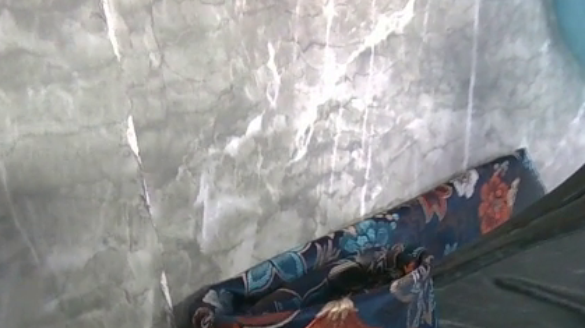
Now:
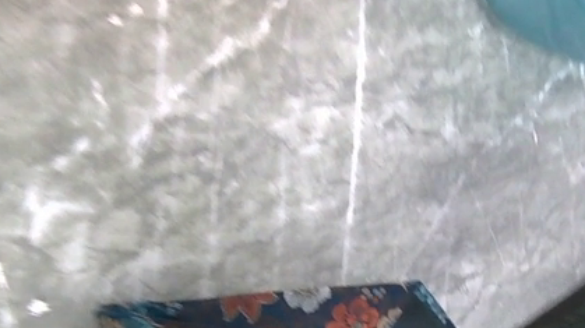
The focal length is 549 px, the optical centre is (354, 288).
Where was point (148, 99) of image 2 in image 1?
[315, 77]
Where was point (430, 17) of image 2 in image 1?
[518, 27]
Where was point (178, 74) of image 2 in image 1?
[340, 50]
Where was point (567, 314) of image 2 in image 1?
moved
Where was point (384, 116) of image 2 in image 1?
[485, 126]
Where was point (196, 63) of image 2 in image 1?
[356, 40]
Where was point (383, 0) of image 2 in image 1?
[490, 2]
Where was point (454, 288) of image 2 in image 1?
hidden
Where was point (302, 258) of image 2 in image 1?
hidden
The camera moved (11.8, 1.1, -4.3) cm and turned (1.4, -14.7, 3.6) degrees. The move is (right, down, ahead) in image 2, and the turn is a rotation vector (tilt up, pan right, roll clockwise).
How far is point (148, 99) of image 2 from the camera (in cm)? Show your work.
Match in image 1: (315, 77)
Lens distortion: small
With the camera's turn undone = (315, 77) rotated by (-1.4, 14.7, -3.6) degrees = (444, 88)
Disparity in x = 444 - 148 = 296 px
Pixels from centre = 444 - 354 = 90 px
Depth = (focal length × move right - pixels from centre × move ahead) / disparity = (549 × 11.8 - 90 × (-4.3)) / 296 = (6478.2 - (-387)) / 296 = 6865.2 / 296 = 23.2 cm
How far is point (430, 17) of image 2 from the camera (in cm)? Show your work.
Match in image 1: (518, 27)
Lens distortion: small
With the camera's turn undone = (518, 27) rotated by (-1.4, 14.7, -3.6) degrees = (666, -1)
Disparity in x = 666 - 430 = 236 px
Pixels from centre = 666 - 354 = 312 px
Depth = (focal length × move right - pixels from centre × move ahead) / disparity = (549 × 11.8 - 312 × (-4.3)) / 236 = (6478.2 - (-1341.6)) / 236 = 7819.8 / 236 = 33.1 cm
